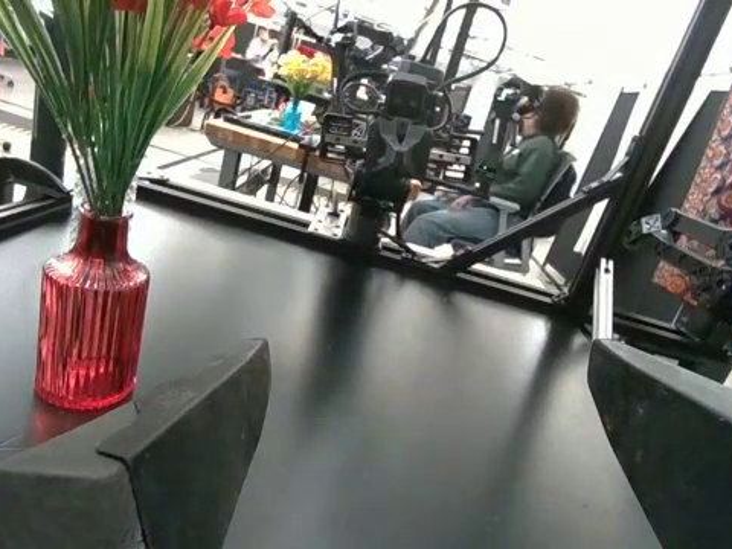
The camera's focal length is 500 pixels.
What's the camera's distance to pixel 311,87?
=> Roughly 236.1 cm.
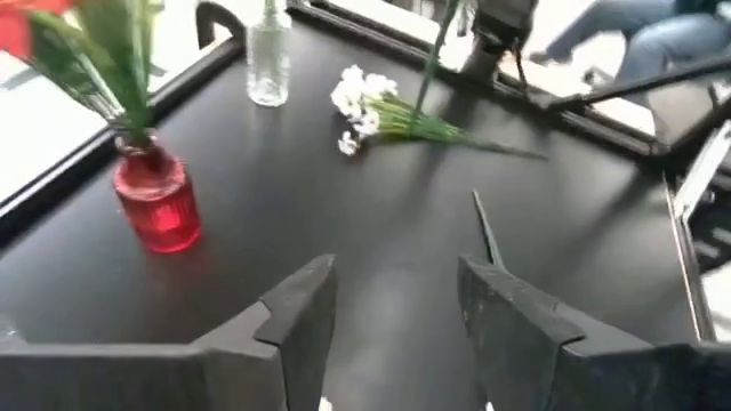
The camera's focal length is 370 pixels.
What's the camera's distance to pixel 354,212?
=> Roughly 44.4 cm.
